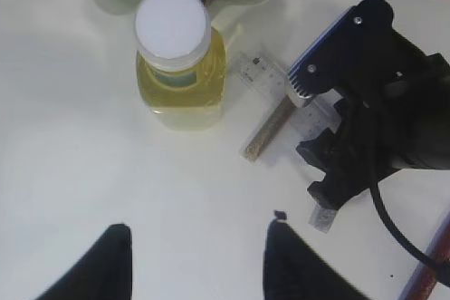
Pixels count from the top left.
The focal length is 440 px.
[request] Relative to the gripper, how far over to the left or right is the bottle at (180, 47) (centimeters)?
[reply] 0.8 left
[request] In the direction the gripper is pointing, how far off is the bottle at (180, 47) (centimeters)?
[reply] 12.6
[request] Which direction along the image's vertical axis must the gripper shift to point at the bottle at (180, 47)?
[reply] up
